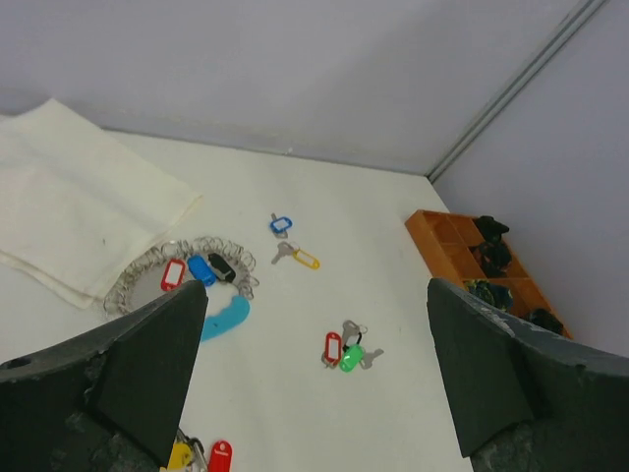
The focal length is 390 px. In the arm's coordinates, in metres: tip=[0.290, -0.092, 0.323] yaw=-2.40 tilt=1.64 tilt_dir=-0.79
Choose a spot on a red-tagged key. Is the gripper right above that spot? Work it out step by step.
Red-tagged key: at (221, 449)
Spot straight below the gripper: (160, 470)
Offset right in the picture ~ 0.054 m
Offset up in the picture ~ 0.024 m
Picture right, in the arm's axes = (cos(yaw), sin(yaw)) = (cos(-2.40), sin(-2.40)) = (-0.737, -0.675)
Picture up, in the arm's axes = (-sin(yaw), cos(yaw)) = (0.675, -0.737)
Move = offset right * picture right + offset up * picture up = 0.054 * (-0.737, -0.675) + 0.024 * (0.675, -0.737) = (-0.024, -0.054) m
New position = tip + move = (0.290, -0.092) + (-0.024, -0.054) = (0.266, -0.146) m
Distance to move = sqrt((-0.024)**2 + (-0.054)**2) = 0.059 m
Lined up (within 0.02 m)? 0.059 >= 0.02, so no
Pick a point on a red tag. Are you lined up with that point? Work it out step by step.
Red tag: at (332, 339)
Spot straight below the gripper: (160, 470)
Offset right in the picture ~ 0.187 m
Offset up in the picture ~ 0.181 m
Picture right, in the arm's axes = (cos(yaw), sin(yaw)) = (cos(-2.40), sin(-2.40)) = (-0.737, -0.675)
Picture up, in the arm's axes = (-sin(yaw), cos(yaw)) = (0.675, -0.737)
Move = offset right * picture right + offset up * picture up = 0.187 * (-0.737, -0.675) + 0.181 * (0.675, -0.737) = (-0.016, -0.260) m
New position = tip + move = (0.290, -0.092) + (-0.016, -0.260) = (0.274, -0.352) m
Distance to move = sqrt((-0.016)**2 + (-0.260)**2) = 0.260 m
Lined up (within 0.02 m)? 0.260 >= 0.02, so no
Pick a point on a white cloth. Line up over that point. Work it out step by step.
White cloth: at (85, 206)
Spot straight below the gripper: (160, 470)
Offset right in the picture ~ -0.165 m
Offset up in the picture ~ 0.261 m
Picture right, in the arm's axes = (cos(yaw), sin(yaw)) = (cos(-2.40), sin(-2.40)) = (-0.737, -0.675)
Picture up, in the arm's axes = (-sin(yaw), cos(yaw)) = (0.675, -0.737)
Move = offset right * picture right + offset up * picture up = -0.165 * (-0.737, -0.675) + 0.261 * (0.675, -0.737) = (0.298, -0.081) m
New position = tip + move = (0.290, -0.092) + (0.298, -0.081) = (0.588, -0.173) m
Distance to move = sqrt(0.298**2 + (-0.081)**2) = 0.309 m
Lined up to begin with (within 0.02 m)? 0.309 >= 0.02, so no
